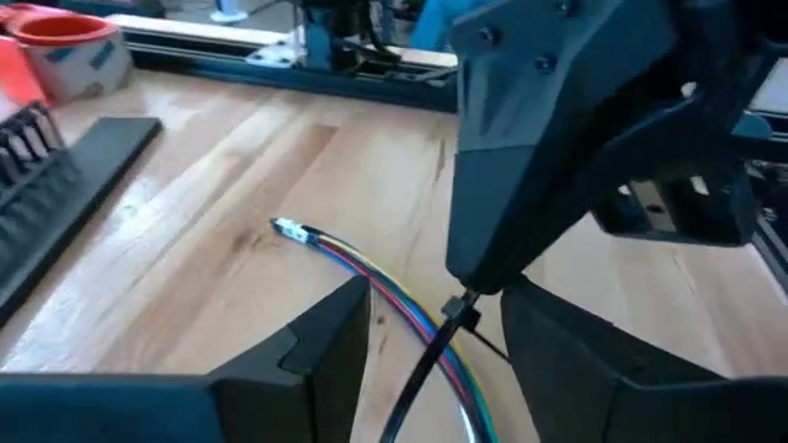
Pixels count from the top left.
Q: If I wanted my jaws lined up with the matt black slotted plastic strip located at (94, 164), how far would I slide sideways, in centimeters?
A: left: 23.3 cm
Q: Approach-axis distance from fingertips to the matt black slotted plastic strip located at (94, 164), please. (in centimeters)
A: 19.0 cm
